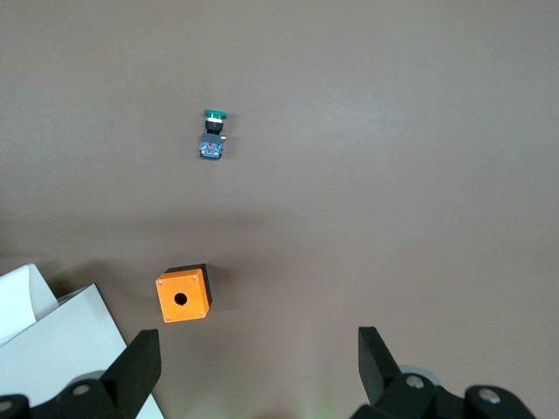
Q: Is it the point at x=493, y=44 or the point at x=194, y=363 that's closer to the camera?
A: point at x=493, y=44
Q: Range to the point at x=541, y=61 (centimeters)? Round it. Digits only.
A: 57
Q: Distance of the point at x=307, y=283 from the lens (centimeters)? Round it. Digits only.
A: 63
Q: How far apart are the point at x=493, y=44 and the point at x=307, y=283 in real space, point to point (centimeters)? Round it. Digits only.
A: 52
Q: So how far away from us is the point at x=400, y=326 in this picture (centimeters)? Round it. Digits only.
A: 64
